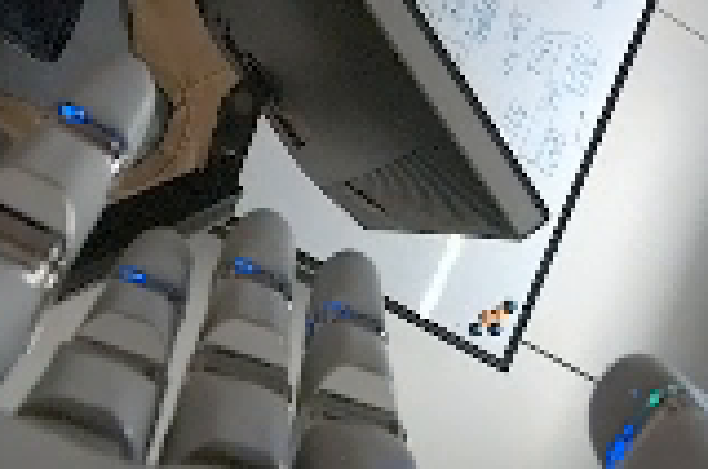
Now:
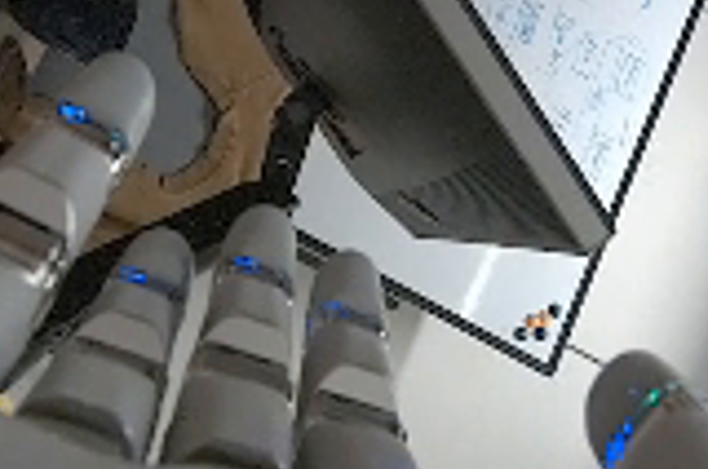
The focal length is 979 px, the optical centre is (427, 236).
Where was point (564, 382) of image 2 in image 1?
[520, 378]
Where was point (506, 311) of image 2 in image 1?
[462, 307]
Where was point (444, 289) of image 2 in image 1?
[400, 284]
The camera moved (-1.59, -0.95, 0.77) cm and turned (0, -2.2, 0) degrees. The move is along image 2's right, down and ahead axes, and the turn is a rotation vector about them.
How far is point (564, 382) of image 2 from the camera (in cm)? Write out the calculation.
Same point in image 1: (520, 378)
Lens distortion: small, but non-square pixels can throw off triangulation
Depth by eye: about 240.3 cm
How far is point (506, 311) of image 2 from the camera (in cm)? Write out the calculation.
Same point in image 1: (462, 307)
Lens distortion: small
With the camera's turn undone = (462, 307) rotated by (0, 2.2, 0) degrees = (500, 307)
Parallax in x = 500 - 506 = -6 px, too small to triangulate
Depth by eye: about 209.7 cm
